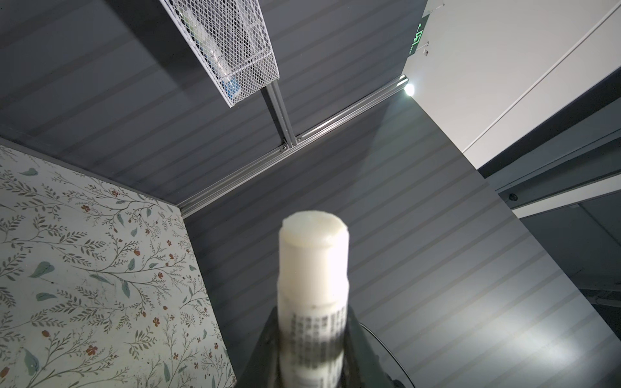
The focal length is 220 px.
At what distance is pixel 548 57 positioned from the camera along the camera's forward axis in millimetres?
1308

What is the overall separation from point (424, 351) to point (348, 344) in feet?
2.260

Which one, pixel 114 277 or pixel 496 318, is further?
pixel 496 318

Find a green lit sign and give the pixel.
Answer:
[416,38]

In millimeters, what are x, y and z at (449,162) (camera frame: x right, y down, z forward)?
(462, -99, 726)

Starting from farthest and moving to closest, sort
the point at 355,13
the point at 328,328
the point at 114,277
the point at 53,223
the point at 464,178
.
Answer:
the point at 464,178 > the point at 355,13 > the point at 114,277 > the point at 53,223 > the point at 328,328

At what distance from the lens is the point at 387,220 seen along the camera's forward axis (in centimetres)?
69.8

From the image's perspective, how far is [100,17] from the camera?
1.050 feet

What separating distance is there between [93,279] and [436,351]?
0.789 metres

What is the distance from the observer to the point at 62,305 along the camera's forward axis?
1.063 feet

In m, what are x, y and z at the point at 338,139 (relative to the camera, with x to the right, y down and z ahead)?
(0.103, -0.191, 0.806)

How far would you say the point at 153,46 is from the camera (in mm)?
378

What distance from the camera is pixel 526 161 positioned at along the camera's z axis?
7.098ft

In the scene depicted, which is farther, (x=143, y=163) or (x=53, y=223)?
(x=143, y=163)

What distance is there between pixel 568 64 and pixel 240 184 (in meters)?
1.918

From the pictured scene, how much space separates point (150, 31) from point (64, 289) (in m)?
0.407

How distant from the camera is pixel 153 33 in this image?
1.197ft

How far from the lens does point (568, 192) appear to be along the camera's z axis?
1.606m
